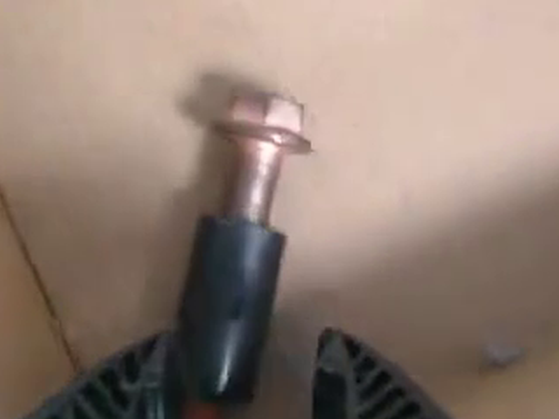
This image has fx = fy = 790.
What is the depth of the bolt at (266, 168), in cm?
16.5
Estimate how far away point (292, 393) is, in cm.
16.4
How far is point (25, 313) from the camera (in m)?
0.152
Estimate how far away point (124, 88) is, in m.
0.170
